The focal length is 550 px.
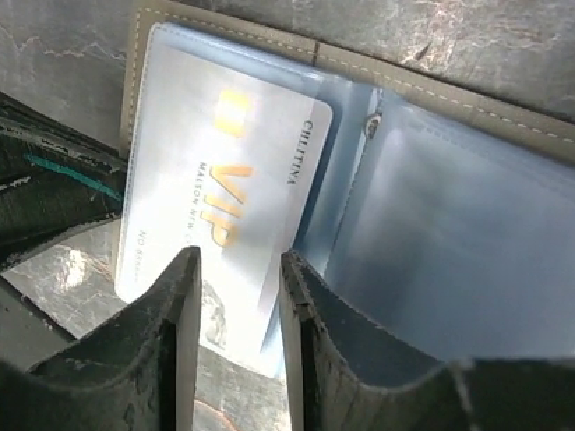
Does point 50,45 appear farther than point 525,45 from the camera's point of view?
Yes

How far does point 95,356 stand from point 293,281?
0.053 m

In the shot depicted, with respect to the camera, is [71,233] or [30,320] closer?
[71,233]

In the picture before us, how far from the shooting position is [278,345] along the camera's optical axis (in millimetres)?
166

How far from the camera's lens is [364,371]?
0.072 meters

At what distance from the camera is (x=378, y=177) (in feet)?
0.423

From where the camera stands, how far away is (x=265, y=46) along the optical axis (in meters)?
0.151

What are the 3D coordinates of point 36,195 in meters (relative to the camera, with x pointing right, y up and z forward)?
(-0.075, 0.006, 0.157)

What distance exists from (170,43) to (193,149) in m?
0.031

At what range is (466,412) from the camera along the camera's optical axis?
1.50 inches

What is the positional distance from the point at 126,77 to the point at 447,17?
10.7 cm

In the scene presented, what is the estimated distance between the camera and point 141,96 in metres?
0.158

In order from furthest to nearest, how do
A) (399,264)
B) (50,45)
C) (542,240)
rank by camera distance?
(50,45)
(399,264)
(542,240)

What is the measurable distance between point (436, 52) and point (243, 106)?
4.9 cm

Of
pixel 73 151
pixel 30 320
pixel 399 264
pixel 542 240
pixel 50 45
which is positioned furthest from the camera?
pixel 30 320

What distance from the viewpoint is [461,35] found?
0.411 ft

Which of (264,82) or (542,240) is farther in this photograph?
(264,82)

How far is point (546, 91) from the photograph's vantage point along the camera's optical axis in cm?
12.0

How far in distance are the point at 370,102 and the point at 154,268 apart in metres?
0.088

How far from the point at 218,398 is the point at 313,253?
0.082 meters

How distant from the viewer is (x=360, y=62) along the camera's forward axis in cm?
13.9

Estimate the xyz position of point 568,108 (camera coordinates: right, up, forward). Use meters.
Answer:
(0.059, 0.023, 0.119)

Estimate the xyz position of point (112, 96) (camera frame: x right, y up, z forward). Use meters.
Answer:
(-0.062, 0.042, 0.187)
